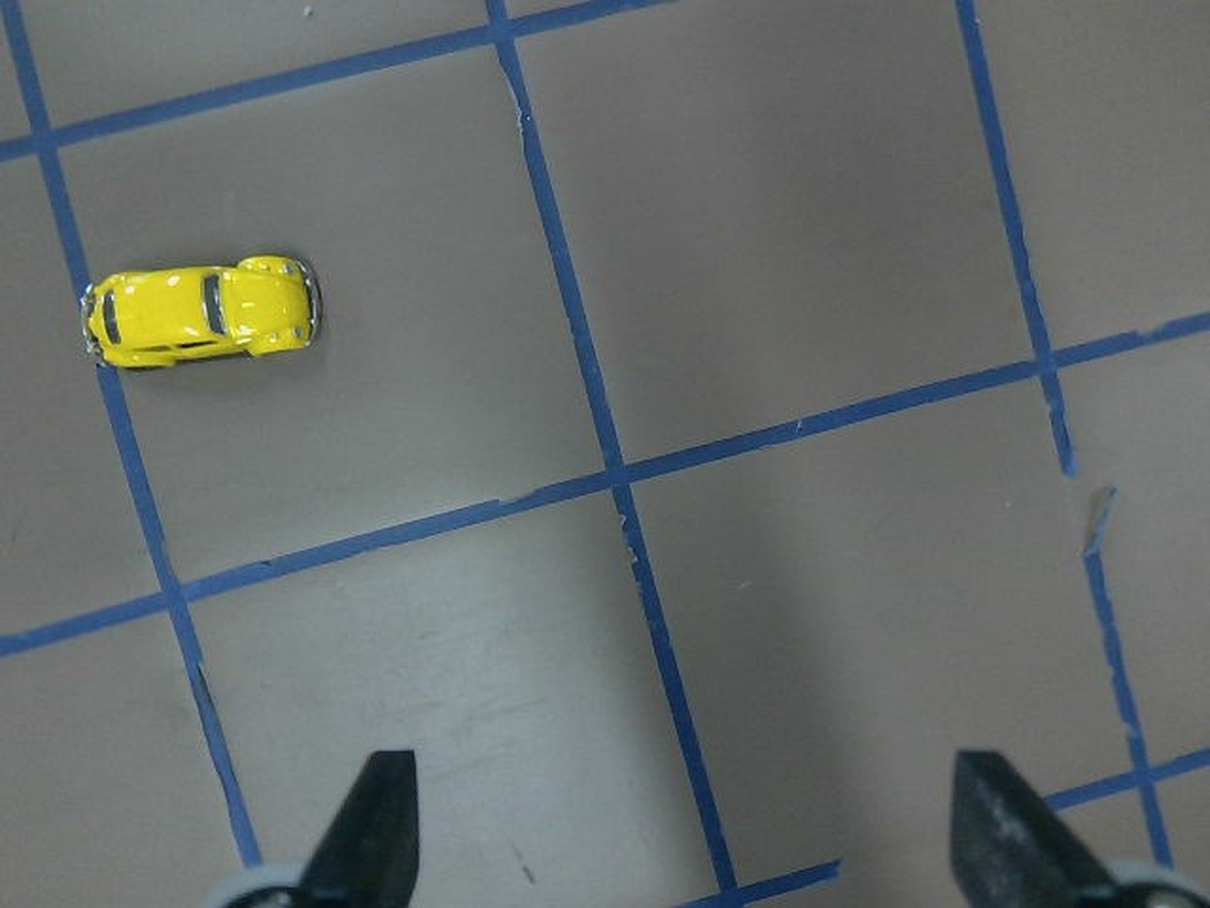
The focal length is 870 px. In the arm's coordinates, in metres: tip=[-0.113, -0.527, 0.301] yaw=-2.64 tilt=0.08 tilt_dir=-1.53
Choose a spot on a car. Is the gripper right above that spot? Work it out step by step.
Car: at (144, 320)
Spot straight below the gripper: (613, 546)
Gap right in the picture ≈ -0.228 m
Gap up in the picture ≈ 0.118 m
Picture right, in the arm's axes = (cos(yaw), sin(yaw)) = (cos(-2.64), sin(-2.64)) = (-0.877, -0.481)
Picture up, in the arm's axes = (-sin(yaw), cos(yaw)) = (0.481, -0.877)
Move = gap right × picture right + gap up × picture up = -0.228 × (-0.877, -0.481) + 0.118 × (0.481, -0.877) = (0.257, 0.006) m
Target = tip + move = (-0.113, -0.527) + (0.257, 0.006) = (0.144, -0.521) m
Length of the move = √(0.257² + 0.006²) = 0.257 m
Lined up (within 0.02 m)? 0.257 ≥ 0.02, so no
